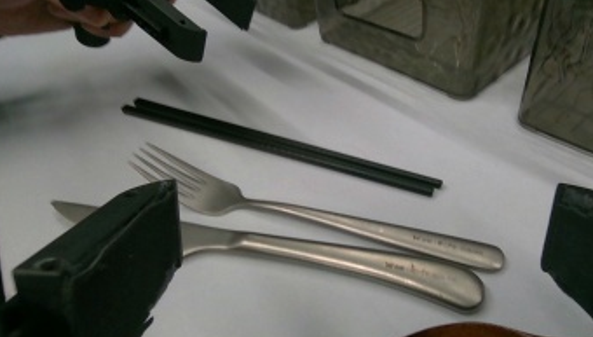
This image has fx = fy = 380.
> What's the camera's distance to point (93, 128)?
11.7 inches.
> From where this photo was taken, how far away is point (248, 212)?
8.0 inches.
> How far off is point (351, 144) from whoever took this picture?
8.8 inches.
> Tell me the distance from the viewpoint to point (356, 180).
7.9 inches.
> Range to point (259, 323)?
6.2 inches.
